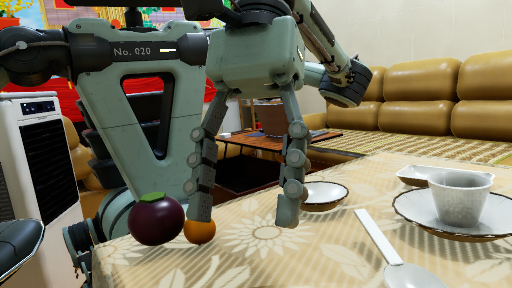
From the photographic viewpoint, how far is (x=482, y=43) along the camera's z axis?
204.6 centimetres

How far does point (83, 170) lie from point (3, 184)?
107.9 centimetres

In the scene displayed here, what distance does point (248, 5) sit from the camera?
0.942ft

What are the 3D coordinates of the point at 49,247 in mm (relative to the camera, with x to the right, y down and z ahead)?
(-816, 409, 1249)

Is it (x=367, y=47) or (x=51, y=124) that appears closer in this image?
(x=51, y=124)

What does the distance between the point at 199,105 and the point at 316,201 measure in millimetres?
447

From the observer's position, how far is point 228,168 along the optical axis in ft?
7.238

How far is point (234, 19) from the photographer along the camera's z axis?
269mm

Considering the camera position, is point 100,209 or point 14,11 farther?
point 14,11

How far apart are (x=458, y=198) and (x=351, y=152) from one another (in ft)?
5.390

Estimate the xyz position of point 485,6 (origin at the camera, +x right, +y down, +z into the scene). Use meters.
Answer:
(1.449, -0.868, 1.995)

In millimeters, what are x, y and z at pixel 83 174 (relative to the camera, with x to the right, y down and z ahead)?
(-1194, 211, 2188)

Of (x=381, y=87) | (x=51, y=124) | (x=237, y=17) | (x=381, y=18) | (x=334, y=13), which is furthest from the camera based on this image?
(x=334, y=13)

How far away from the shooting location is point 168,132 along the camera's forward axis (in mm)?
740

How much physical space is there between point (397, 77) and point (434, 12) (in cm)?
55.5

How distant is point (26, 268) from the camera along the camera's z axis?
1.202m

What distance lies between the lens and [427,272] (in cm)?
22.9

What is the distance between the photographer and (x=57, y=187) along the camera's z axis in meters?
1.410

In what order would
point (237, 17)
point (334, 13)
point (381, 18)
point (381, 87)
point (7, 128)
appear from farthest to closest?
point (334, 13)
point (381, 18)
point (381, 87)
point (7, 128)
point (237, 17)

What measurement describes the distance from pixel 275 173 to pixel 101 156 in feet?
4.005

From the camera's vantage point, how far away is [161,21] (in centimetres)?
310.4

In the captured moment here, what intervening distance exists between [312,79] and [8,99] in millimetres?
1151

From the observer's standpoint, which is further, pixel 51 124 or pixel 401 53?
pixel 401 53
